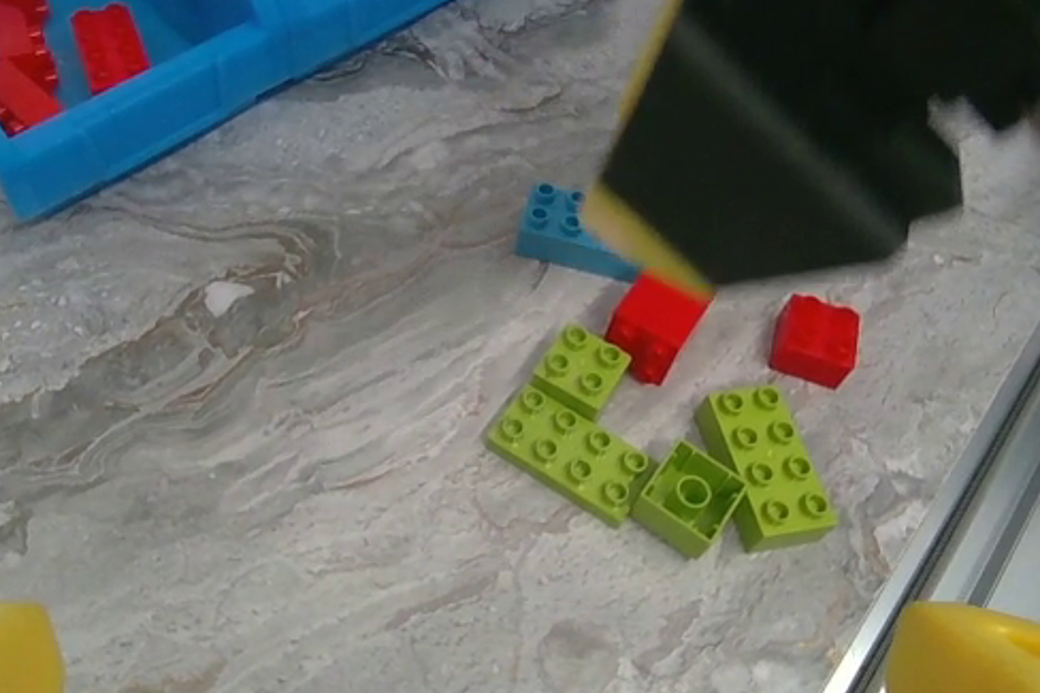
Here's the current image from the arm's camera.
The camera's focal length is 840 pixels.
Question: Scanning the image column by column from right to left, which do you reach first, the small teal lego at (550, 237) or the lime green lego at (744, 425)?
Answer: The lime green lego.

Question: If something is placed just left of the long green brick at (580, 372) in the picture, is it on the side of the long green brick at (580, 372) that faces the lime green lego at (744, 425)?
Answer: No.

